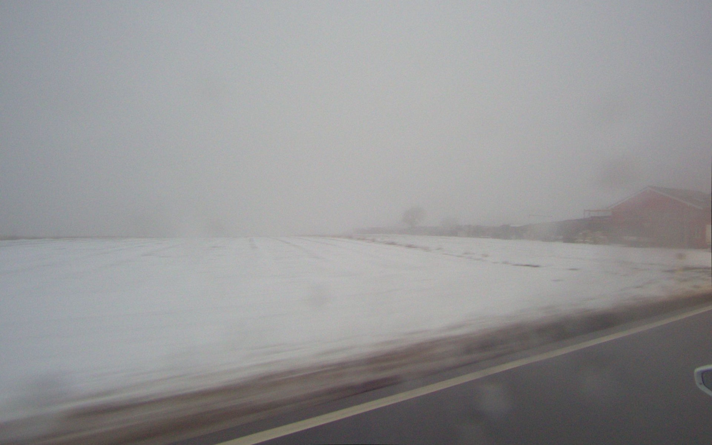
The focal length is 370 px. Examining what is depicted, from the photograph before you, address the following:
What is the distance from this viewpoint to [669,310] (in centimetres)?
669

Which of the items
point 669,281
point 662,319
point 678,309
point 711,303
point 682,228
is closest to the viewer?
point 662,319

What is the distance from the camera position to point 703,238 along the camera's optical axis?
36.1 m

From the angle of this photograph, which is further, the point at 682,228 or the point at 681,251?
the point at 682,228

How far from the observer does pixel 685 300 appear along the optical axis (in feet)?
25.3

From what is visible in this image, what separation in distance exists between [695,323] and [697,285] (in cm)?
457

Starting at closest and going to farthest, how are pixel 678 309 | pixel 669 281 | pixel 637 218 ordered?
1. pixel 678 309
2. pixel 669 281
3. pixel 637 218

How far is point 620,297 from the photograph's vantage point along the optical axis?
24.0 ft

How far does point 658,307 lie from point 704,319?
1.00 meters

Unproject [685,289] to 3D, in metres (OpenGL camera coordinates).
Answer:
(7.73, -1.45, -8.64)

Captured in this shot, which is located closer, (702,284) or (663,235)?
(702,284)

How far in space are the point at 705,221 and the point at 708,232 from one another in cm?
101

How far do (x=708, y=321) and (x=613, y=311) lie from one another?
1244 millimetres

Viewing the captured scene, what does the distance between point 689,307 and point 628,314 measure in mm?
1684

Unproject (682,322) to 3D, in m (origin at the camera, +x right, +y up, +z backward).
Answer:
(5.13, -1.48, -5.78)

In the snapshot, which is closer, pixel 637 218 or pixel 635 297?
pixel 635 297

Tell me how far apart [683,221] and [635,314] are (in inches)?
1888

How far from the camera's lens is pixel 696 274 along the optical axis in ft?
36.6

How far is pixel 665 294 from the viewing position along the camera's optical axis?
806 cm

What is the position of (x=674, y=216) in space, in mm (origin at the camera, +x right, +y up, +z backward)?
(36947, 993, -42678)

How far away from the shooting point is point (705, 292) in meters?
8.54

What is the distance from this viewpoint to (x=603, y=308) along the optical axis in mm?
6618

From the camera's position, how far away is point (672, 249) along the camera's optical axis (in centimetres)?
1006
